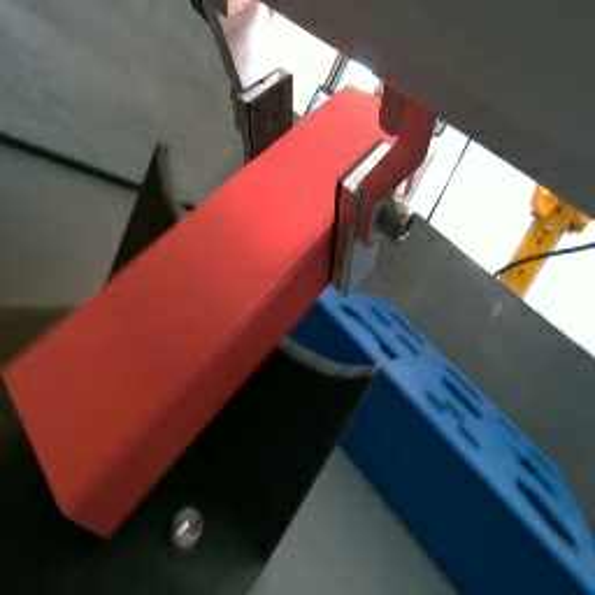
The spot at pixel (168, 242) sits 0.12 m from the camera.
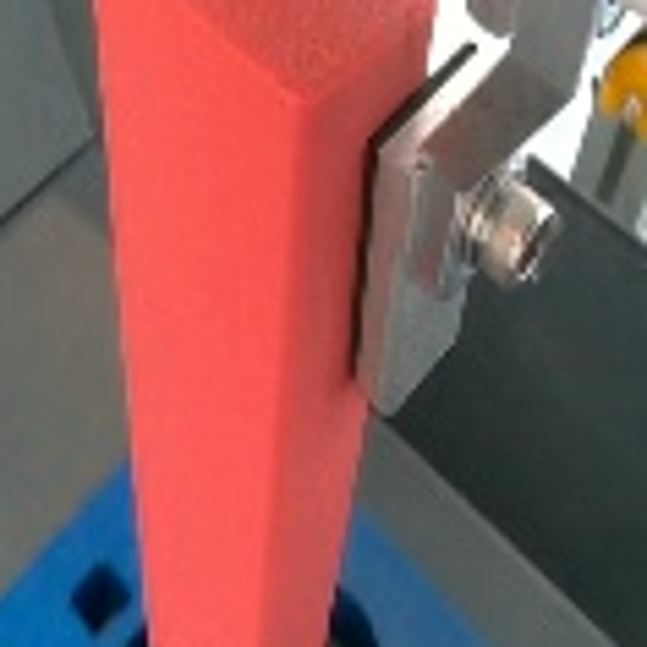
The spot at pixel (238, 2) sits 0.11 m from the camera.
